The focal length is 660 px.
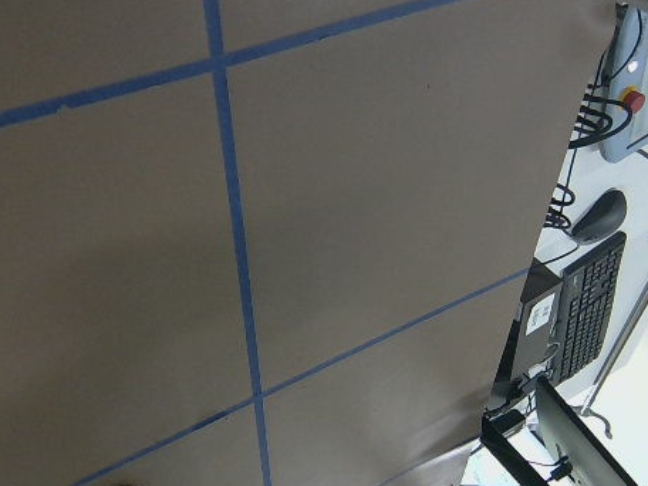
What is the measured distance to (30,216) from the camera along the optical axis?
437 mm

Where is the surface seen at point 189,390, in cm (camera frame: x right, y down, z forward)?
(-13.0, 14.3, 63.5)

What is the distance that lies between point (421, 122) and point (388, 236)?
12.6 cm

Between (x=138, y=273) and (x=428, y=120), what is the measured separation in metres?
0.28

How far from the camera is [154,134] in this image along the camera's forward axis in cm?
44.9

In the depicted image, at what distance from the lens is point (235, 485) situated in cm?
79.6

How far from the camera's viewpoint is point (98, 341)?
0.54m

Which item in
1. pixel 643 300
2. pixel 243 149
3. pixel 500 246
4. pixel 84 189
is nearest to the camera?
pixel 84 189

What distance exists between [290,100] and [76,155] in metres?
0.16

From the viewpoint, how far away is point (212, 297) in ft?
1.88

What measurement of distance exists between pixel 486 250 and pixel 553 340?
21.98 inches

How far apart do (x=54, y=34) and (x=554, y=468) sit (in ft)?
3.74

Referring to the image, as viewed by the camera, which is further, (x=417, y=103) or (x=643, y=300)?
(x=643, y=300)

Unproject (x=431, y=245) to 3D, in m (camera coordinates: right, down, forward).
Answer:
(0.115, 0.002, 0.705)

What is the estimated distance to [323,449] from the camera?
2.826 feet

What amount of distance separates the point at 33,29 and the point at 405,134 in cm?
31.3

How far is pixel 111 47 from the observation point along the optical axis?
0.40 metres

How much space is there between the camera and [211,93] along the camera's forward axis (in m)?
0.45

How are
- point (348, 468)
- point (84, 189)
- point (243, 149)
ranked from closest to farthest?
point (84, 189)
point (243, 149)
point (348, 468)

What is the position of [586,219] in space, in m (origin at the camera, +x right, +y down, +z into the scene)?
(0.422, -0.038, 1.063)

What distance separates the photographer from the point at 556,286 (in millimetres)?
1035

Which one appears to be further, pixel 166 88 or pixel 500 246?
pixel 500 246

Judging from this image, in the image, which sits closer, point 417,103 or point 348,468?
point 417,103
